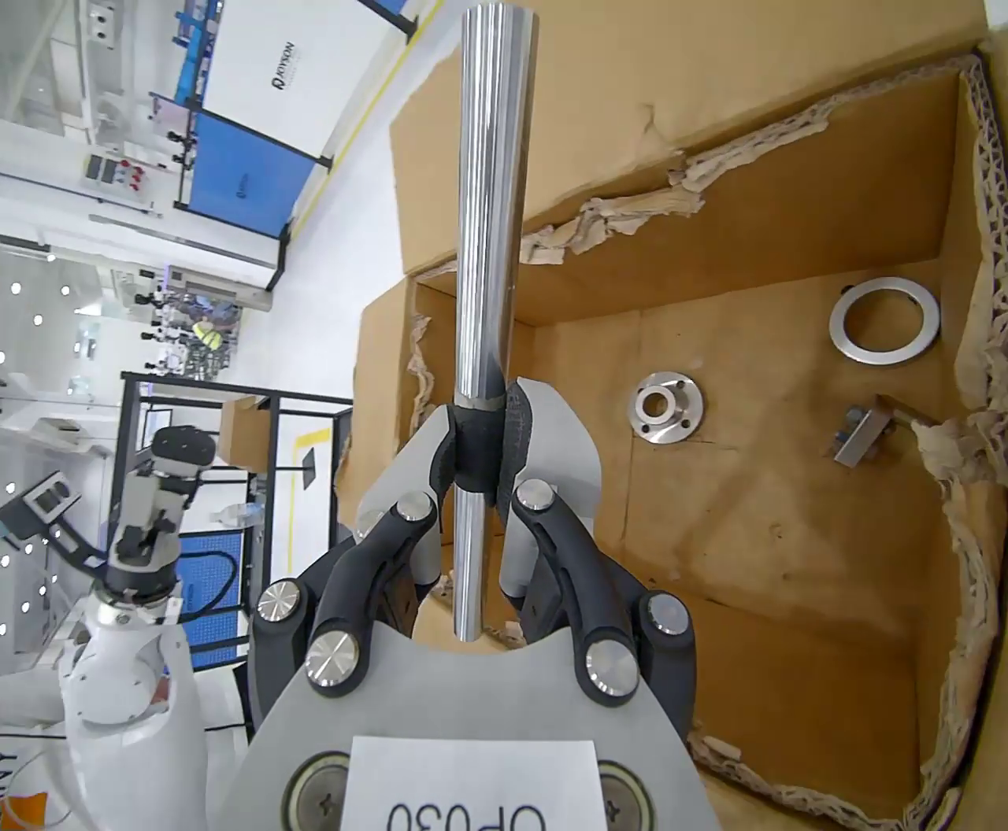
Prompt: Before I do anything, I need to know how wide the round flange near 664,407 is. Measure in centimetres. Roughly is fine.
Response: 5 centimetres

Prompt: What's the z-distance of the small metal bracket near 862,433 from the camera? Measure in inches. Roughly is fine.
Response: 8 inches

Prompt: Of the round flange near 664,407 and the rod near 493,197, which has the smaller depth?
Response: the rod

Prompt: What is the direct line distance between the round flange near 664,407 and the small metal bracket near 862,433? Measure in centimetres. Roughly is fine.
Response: 12 centimetres

